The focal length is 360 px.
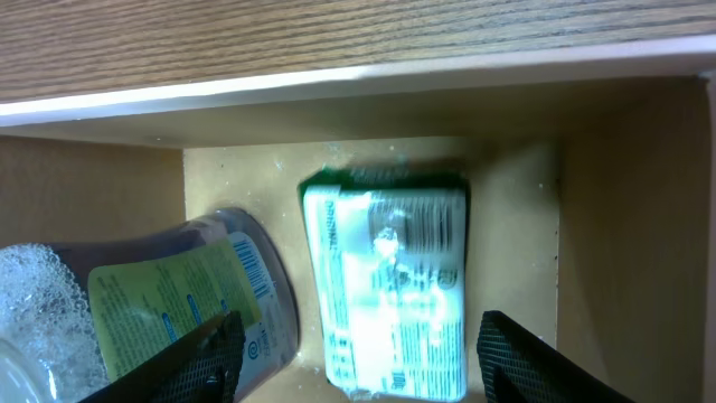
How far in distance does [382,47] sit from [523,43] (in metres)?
0.058

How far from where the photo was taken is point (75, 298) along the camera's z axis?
0.102 meters

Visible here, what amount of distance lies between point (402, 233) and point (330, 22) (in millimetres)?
109

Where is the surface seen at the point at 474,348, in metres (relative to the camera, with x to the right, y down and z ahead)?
(0.052, 0.065, 0.157)

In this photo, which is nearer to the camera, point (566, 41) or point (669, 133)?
point (669, 133)

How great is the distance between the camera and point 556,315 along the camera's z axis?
0.147m

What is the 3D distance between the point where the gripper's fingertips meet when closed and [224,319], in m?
0.033

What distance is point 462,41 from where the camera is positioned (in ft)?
0.494

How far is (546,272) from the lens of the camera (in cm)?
14.8

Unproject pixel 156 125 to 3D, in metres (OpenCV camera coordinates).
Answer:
(-0.057, -0.021, 0.103)

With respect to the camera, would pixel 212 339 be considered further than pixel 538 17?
No

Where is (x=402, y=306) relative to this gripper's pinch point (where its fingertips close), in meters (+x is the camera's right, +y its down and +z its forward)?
(0.016, 0.000, 0.023)

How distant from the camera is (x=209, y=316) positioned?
133 mm

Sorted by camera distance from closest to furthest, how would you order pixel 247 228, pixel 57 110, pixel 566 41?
pixel 57 110 < pixel 566 41 < pixel 247 228

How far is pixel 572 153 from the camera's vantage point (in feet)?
0.440

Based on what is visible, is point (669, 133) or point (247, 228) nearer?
point (669, 133)

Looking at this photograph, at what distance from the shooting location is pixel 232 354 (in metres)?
0.092

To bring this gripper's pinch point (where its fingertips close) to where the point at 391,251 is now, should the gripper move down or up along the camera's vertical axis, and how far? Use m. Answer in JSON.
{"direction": "up", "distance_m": 0.019}

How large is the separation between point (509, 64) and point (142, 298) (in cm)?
12.2

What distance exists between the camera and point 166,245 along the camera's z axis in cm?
13.5

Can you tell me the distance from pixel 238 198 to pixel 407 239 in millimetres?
103

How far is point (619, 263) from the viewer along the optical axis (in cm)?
8.8

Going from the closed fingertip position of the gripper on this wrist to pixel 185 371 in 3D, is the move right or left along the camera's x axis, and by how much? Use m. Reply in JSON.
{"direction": "left", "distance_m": 0.032}

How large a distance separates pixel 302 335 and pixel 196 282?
66 mm

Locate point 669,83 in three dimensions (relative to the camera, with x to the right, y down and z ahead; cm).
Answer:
(5.3, -2.0, 6.0)

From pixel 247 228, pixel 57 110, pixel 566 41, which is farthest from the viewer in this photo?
pixel 247 228

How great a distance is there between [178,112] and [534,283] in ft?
0.472
